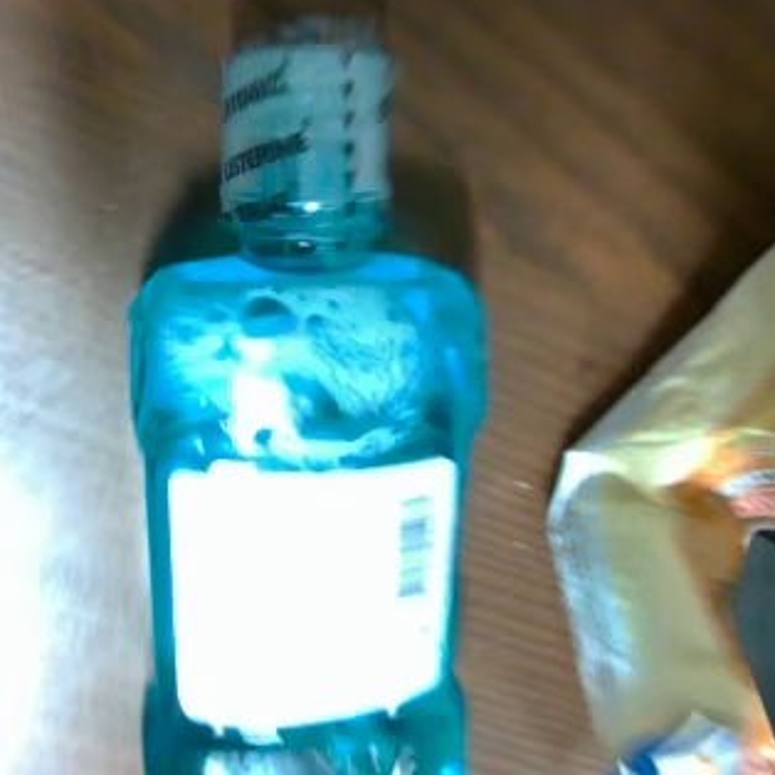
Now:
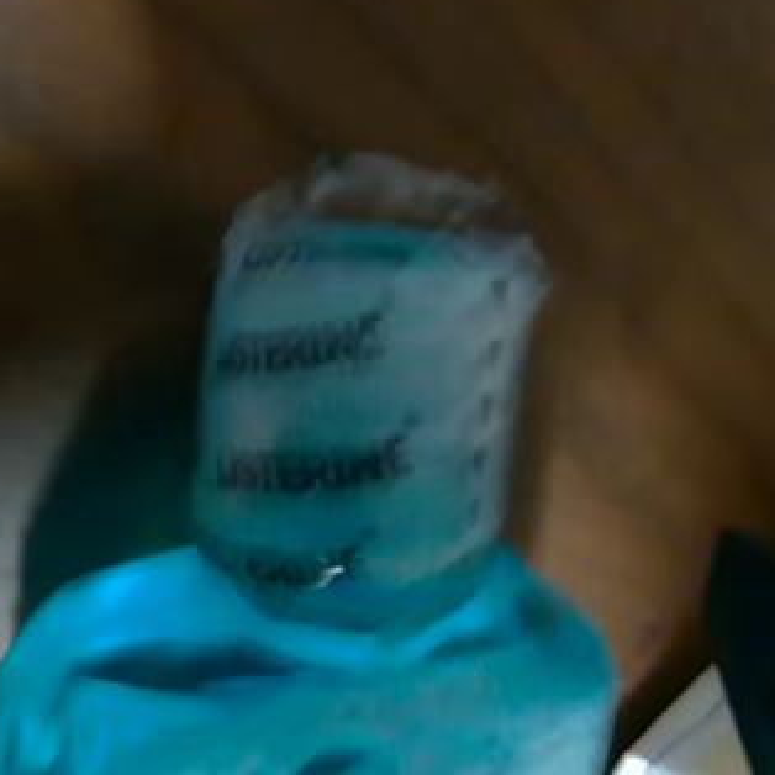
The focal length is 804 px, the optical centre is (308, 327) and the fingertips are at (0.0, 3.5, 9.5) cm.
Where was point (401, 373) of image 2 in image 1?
[297, 98]
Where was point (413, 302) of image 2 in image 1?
[297, 62]
